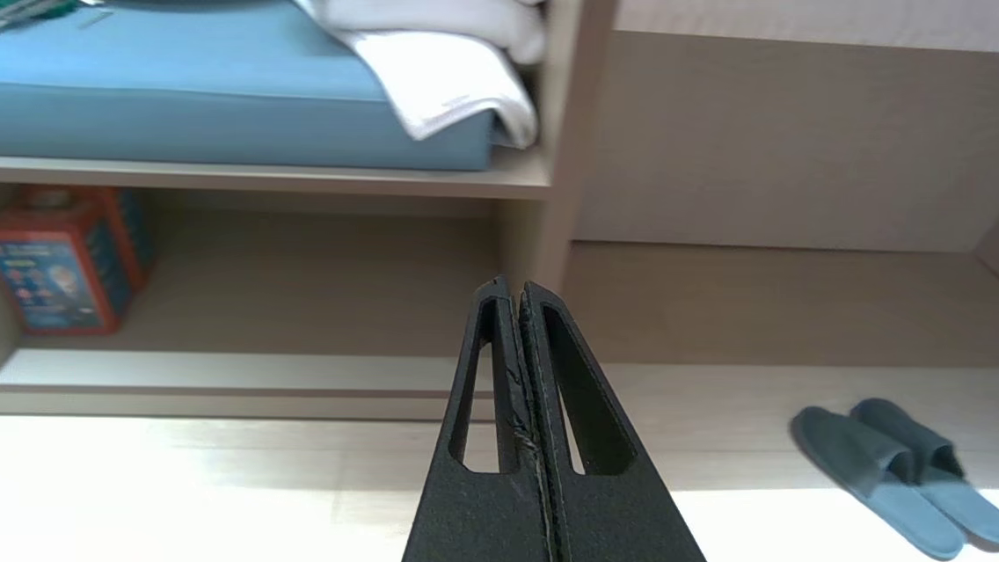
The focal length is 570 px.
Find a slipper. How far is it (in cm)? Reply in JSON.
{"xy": [862, 458], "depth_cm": 86.2}
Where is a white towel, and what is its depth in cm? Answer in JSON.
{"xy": [448, 77], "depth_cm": 61.6}
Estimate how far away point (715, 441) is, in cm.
93.2
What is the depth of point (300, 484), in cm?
82.6
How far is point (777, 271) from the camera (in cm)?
128.5
